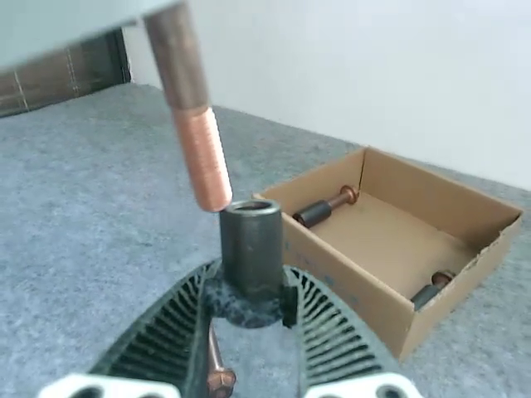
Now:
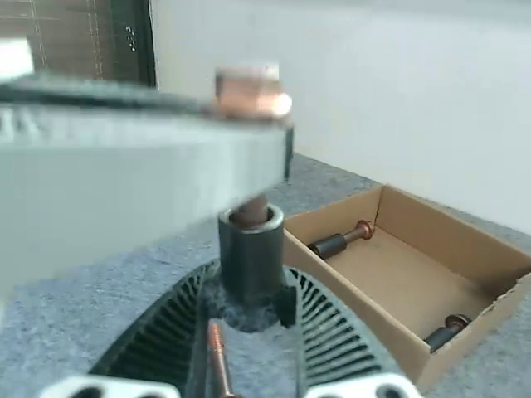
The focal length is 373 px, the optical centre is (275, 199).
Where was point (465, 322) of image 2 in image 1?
[450, 278]
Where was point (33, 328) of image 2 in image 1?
[18, 321]
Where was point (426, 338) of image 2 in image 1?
[412, 297]
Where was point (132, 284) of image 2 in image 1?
[116, 269]
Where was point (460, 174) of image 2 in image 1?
[442, 131]
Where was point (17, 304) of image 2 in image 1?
[1, 298]
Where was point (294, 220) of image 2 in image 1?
[276, 190]
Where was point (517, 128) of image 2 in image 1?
[497, 78]
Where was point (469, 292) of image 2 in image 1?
[454, 248]
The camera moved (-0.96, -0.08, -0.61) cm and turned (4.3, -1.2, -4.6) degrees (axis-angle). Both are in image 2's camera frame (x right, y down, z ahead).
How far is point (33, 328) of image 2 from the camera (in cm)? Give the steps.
Same point in image 1: (18, 321)
Lens distortion: small
With the camera's turn undone = (18, 321) rotated by (-4.3, 1.2, 4.6) degrees = (13, 330)
Disparity in x = 13 - 33 = -20 px
Pixels from centre = 13 - 275 = -262 px
Depth = (focal length * move right - pixels from centre * move ahead) / disparity = (373 * (-0.96) - (-262) * (-0.61)) / (-20) = (-358.08 - 159.82) / (-20) = -517.9 / (-20) = 25.9 cm
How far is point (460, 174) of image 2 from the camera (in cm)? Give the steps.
Same point in image 1: (442, 131)
Lens distortion: small
With the camera's turn undone = (442, 131) rotated by (-4.3, 1.2, 4.6) degrees = (454, 173)
Disparity in x = 454 - 460 = -6 px, too small to triangulate
Depth by eye ~ 44.2 cm
